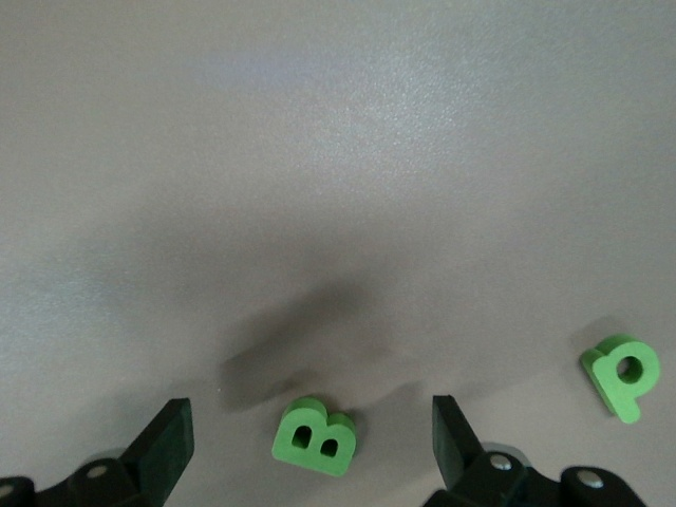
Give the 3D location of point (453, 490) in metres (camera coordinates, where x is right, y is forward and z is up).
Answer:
(0.025, 0.090, -0.052)

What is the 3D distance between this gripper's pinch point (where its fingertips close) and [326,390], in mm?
8

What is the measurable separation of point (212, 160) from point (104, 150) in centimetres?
3.9

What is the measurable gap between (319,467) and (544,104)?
16.4 centimetres

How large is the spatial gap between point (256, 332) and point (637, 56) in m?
0.175

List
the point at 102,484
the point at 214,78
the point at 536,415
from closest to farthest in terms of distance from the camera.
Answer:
the point at 102,484 < the point at 214,78 < the point at 536,415

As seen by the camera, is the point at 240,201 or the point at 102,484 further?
the point at 240,201

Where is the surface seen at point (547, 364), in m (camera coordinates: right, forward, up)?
(0.085, 0.166, -0.045)

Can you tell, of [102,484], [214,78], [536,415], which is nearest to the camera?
[102,484]

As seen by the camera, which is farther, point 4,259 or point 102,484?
point 4,259

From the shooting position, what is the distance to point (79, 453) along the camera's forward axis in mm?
165

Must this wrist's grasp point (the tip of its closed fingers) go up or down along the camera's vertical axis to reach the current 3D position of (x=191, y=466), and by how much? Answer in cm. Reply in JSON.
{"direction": "down", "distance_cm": 2.7}

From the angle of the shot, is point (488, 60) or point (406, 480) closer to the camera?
point (488, 60)

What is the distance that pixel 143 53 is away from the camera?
0.142 meters

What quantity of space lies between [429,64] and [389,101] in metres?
0.019

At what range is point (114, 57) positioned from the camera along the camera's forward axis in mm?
142

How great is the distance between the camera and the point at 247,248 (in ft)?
0.506

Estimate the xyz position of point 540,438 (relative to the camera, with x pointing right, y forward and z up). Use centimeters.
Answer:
(8.4, 17.1, -7.7)

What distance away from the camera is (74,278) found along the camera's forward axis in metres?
0.154

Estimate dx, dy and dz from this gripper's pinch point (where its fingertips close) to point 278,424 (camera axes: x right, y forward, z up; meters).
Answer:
(-0.014, 0.002, -0.009)

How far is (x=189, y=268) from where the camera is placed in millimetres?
155

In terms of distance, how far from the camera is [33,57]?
0.141 m

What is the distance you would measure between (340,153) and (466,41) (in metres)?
0.060

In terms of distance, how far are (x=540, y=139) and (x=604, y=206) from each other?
0.121 feet

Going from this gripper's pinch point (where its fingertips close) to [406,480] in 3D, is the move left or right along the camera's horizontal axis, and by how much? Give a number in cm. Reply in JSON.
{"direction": "right", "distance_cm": 3.9}

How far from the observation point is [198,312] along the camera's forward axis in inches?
6.19

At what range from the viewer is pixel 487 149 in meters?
0.151
